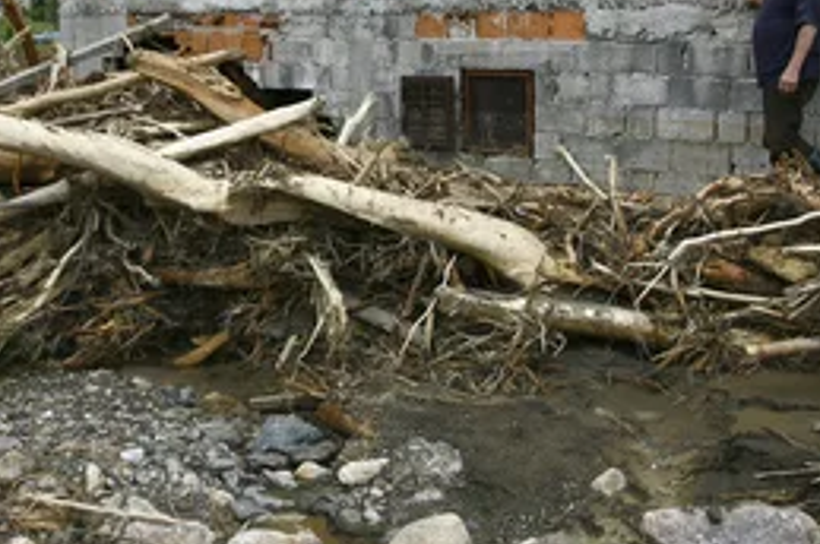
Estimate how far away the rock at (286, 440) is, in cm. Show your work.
Endpoints: (245, 447), (334, 443)
Real size ≈ 36.0 cm
Apparent size = √((334 − 245)² + (447 − 443)²) = 89 px
Focal length ≈ 1090 px
Distance from the camera = focal length × real size ÷ apparent size = 1090 × 36.0 ÷ 89 = 440.9 cm
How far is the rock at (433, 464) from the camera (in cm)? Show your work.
Endpoints: (393, 454), (464, 467)
Real size ≈ 27.1 cm
Apparent size = √((464 − 393)² + (467 − 454)²) = 72 px
Distance from the camera = focal length × real size ÷ apparent size = 1090 × 27.1 ÷ 72 = 410.3 cm
